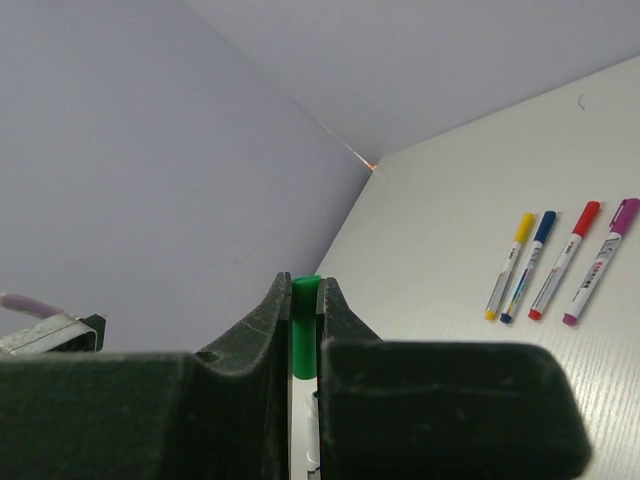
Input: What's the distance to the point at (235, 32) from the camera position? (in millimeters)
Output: 816 mm
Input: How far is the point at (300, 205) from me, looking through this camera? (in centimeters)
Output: 90.8 cm
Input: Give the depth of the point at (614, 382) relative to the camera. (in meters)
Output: 0.302 m
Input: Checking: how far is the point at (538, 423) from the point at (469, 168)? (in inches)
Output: 25.6 in
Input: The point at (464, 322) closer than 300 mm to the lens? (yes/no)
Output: no
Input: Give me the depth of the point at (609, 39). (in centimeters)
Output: 49.8 cm
